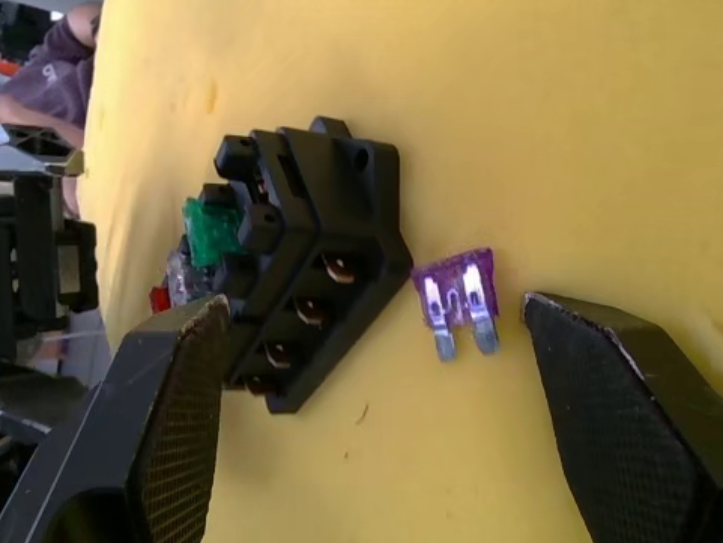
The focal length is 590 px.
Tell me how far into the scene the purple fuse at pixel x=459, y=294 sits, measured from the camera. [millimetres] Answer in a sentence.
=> Measured from the camera, the purple fuse at pixel x=459, y=294 is 110 mm away.
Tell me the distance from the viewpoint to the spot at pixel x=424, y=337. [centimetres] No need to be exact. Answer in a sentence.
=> Seen from the camera, the spot at pixel x=424, y=337 lies at a depth of 12 cm.
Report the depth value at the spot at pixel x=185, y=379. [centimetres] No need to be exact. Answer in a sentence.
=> In this image, the depth of the spot at pixel x=185, y=379 is roughly 7 cm.
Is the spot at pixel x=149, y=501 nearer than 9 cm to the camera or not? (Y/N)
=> Y
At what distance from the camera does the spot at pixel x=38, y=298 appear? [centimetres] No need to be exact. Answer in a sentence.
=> The z-distance from the camera to the spot at pixel x=38, y=298 is 21 cm.
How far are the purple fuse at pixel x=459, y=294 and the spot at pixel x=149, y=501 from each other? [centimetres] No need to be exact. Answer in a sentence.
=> The purple fuse at pixel x=459, y=294 and the spot at pixel x=149, y=501 sit about 7 cm from each other.
